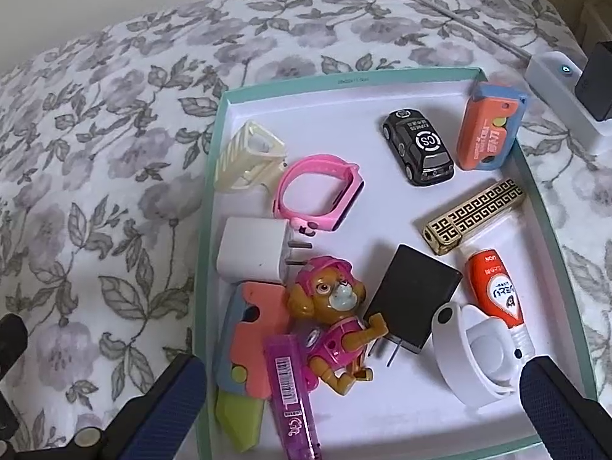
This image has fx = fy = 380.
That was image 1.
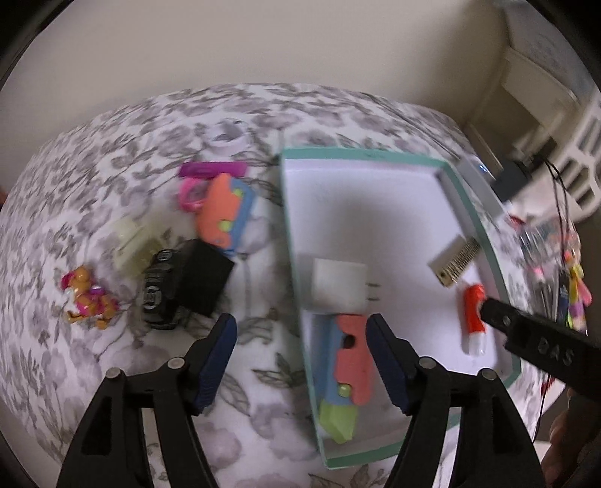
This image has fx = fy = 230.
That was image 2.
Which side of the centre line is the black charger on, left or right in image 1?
right
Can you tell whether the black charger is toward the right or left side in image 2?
left
